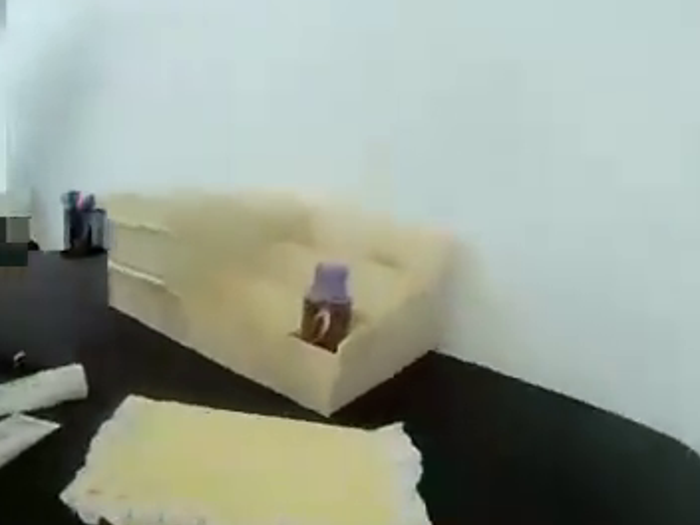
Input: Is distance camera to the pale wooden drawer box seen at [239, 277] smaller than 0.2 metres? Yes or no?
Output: no
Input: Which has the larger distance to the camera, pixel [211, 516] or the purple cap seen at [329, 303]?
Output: the purple cap seen at [329, 303]
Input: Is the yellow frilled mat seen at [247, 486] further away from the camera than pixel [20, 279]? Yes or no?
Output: no
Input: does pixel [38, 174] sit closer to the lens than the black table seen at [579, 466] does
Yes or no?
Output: no
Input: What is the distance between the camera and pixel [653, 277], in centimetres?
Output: around 37.1 centimetres
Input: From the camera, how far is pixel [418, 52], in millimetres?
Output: around 485 millimetres
